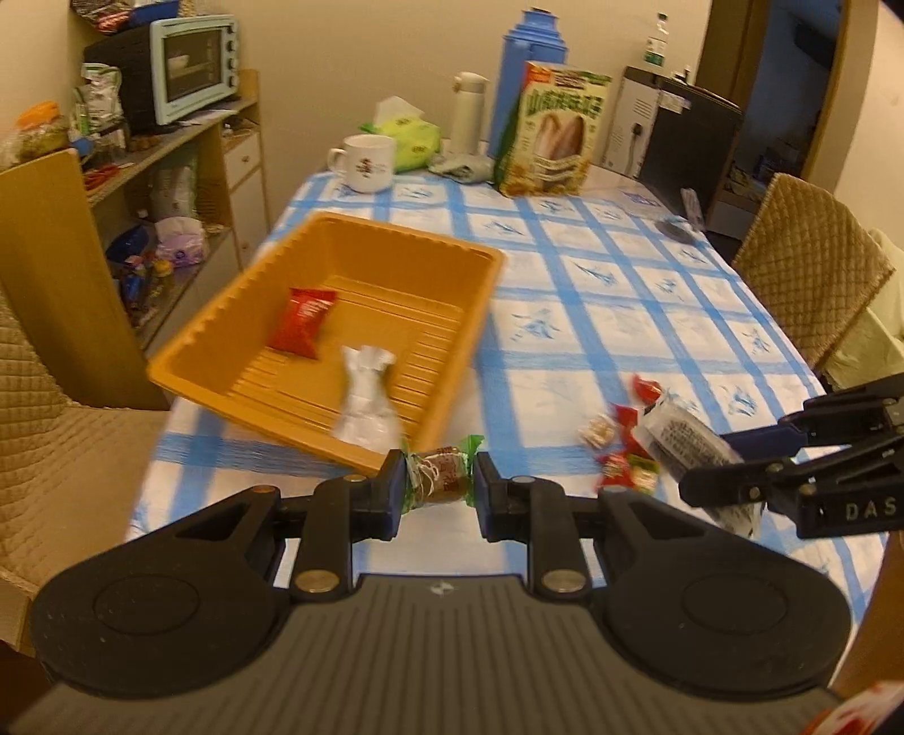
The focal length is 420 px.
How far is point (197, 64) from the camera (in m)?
0.84
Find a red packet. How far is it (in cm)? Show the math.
Position in the image: (301, 329)
Opposite edges: (283, 313), (321, 326)
Span in the image = sqrt((321 - 283)**2 + (326 - 313)**2) = 40 px
Physical span ~ 3.6 cm
Depth = focal length * physical span / span in the image = 420 * 3.6 / 40 = 37.8 cm
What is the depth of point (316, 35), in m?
1.00
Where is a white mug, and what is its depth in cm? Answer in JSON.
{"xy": [368, 161], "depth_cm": 59.5}
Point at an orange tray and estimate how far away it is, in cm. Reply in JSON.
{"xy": [215, 317], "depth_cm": 30.3}
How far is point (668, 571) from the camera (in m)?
0.06
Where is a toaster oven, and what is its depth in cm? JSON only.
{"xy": [192, 63], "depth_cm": 81.9}
